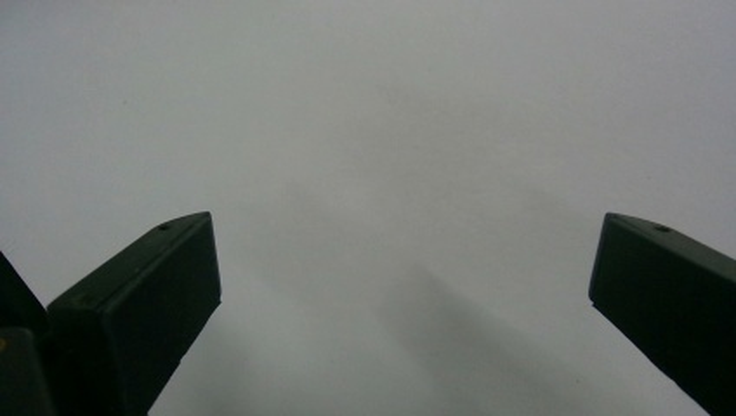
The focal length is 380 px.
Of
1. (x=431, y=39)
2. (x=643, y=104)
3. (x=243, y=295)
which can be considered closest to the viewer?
(x=243, y=295)

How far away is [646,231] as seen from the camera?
0.076 meters

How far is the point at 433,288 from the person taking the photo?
149mm

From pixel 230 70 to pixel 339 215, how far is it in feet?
0.366

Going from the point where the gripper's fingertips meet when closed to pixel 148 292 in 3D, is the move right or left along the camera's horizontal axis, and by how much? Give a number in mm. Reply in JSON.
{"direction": "left", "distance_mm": 47}

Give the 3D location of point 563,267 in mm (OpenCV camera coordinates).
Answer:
(77, 24, 148)

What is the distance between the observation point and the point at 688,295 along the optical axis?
2.62 inches

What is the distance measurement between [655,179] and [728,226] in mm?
30

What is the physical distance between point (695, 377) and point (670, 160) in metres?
0.133

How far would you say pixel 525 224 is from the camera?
15.7 cm

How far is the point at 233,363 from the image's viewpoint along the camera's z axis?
143 mm

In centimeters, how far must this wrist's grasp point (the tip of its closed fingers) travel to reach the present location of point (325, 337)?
5.9

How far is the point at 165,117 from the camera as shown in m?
0.198

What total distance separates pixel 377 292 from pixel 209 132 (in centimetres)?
11.8

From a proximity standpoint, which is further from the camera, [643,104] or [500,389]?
[643,104]

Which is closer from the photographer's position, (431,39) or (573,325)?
(573,325)

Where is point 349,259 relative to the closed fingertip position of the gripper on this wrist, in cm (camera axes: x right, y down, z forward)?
(-1.6, 1.5, 4.4)

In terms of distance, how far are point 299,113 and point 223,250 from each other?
0.255ft

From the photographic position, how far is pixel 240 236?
0.165 meters

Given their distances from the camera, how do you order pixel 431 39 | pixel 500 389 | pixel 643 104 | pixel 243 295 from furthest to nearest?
pixel 431 39 → pixel 643 104 → pixel 243 295 → pixel 500 389

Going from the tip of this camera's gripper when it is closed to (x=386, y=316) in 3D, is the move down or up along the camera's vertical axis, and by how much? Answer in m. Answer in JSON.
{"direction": "down", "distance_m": 0.036}

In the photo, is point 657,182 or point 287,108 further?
point 287,108

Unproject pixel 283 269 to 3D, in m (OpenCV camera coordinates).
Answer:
(-0.035, 0.026, 0.157)

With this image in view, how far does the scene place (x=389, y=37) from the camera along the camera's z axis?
0.690 feet

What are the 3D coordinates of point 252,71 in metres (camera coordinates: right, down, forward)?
(-0.063, -0.075, 0.207)

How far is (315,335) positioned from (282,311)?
0.66 inches

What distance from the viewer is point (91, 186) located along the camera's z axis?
183mm
